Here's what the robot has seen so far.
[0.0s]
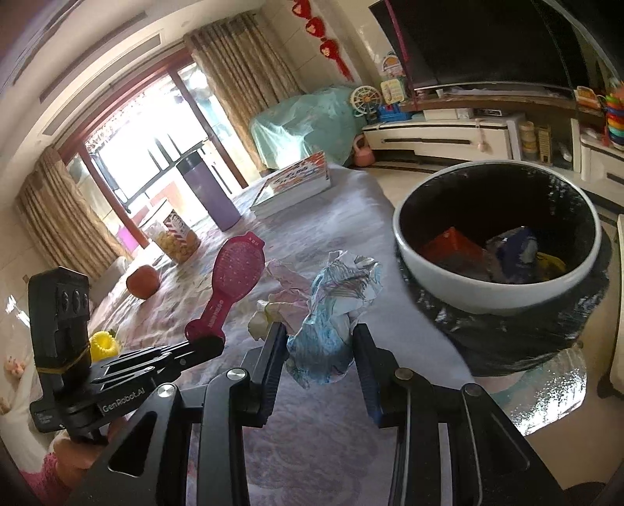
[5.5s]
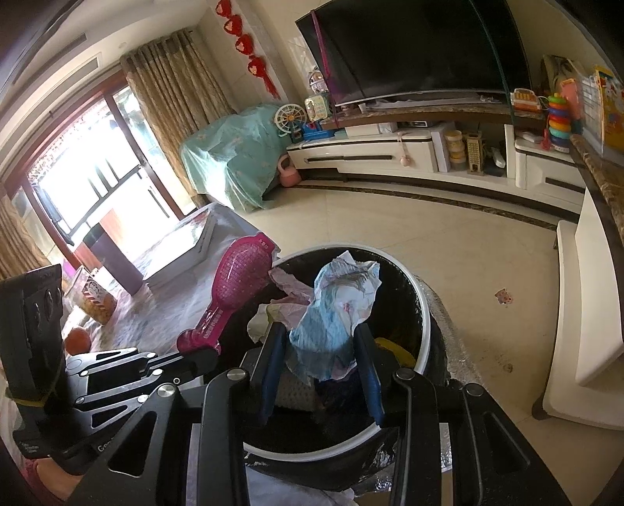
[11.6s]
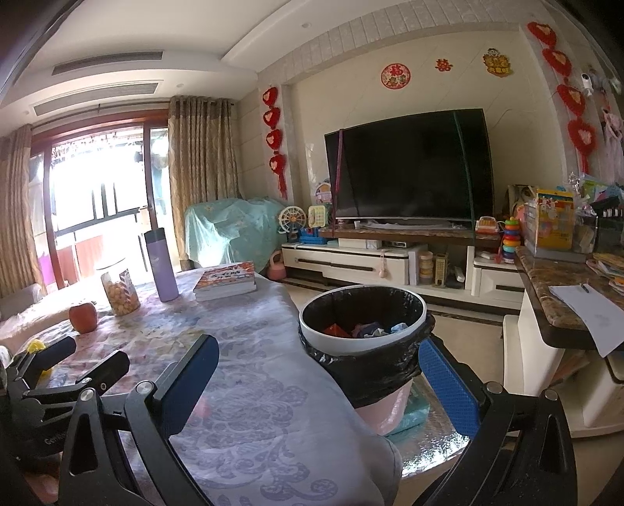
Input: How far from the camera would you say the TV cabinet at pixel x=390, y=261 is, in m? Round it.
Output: The depth is 1.41 metres.
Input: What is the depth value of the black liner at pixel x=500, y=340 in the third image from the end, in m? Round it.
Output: Depth: 0.11 metres.
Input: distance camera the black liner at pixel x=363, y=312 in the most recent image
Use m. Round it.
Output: Estimated at 0.44 metres.
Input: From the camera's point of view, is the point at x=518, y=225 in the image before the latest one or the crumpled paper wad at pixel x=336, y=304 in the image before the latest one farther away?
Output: It would be the point at x=518, y=225 in the image before the latest one.
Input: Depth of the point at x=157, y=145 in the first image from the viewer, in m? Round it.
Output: It's about 2.57 metres away.
